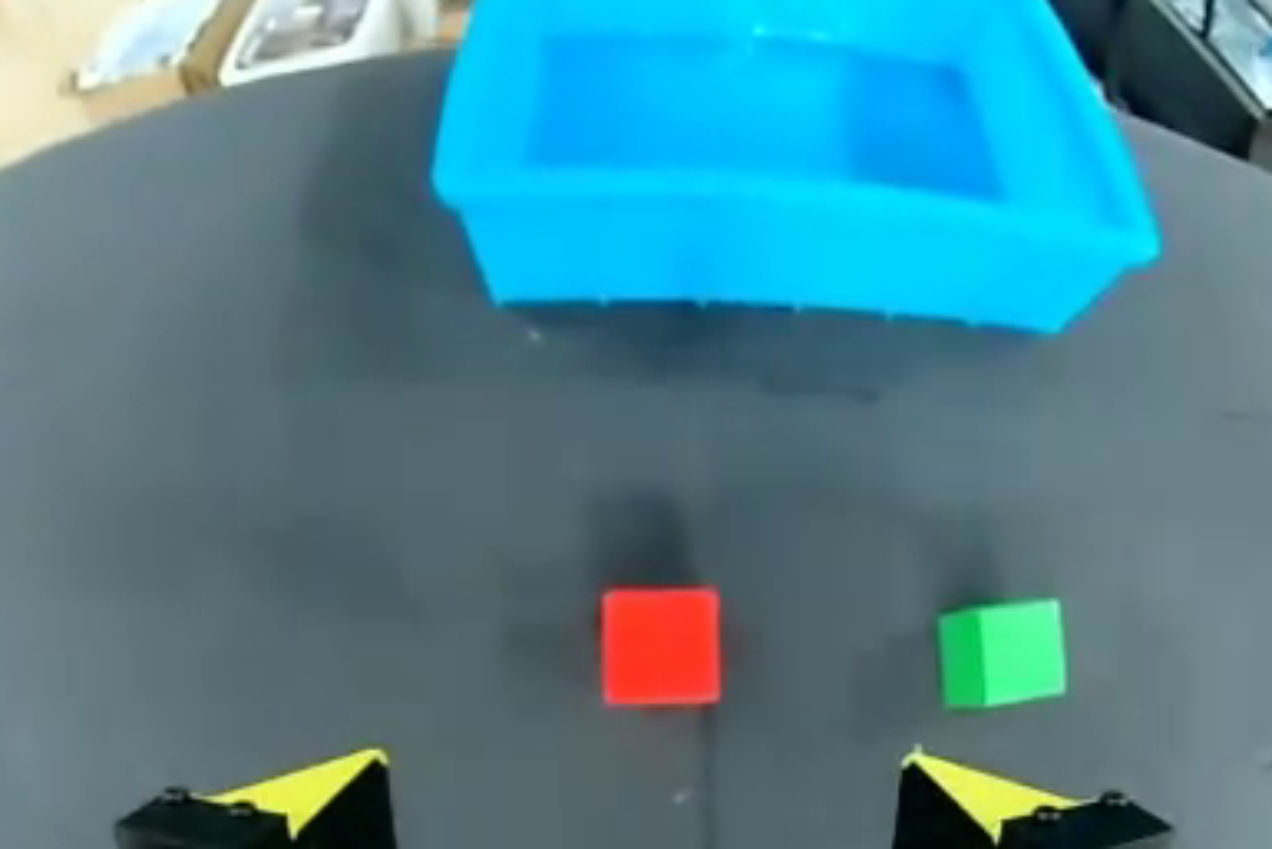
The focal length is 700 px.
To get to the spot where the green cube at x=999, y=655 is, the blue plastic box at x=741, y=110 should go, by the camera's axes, 2.5 inches right, 8.3 inches down and 3.0 inches back.
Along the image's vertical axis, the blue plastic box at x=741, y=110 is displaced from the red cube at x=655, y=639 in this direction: up.
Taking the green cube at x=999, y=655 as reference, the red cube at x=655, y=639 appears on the left side in the photo.
